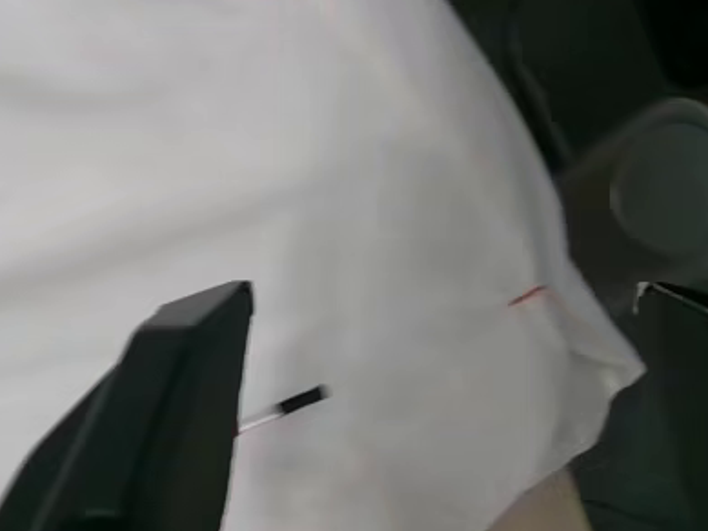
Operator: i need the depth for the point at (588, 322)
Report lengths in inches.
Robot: 6.5 inches
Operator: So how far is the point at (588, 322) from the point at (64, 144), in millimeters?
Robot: 135 millimeters
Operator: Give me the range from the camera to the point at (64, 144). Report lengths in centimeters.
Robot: 18.3 centimeters
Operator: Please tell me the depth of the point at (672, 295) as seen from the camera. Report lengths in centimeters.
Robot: 9.7 centimeters
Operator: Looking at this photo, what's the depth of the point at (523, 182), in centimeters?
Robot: 16.9 centimeters
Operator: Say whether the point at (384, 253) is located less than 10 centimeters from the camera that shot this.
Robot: no
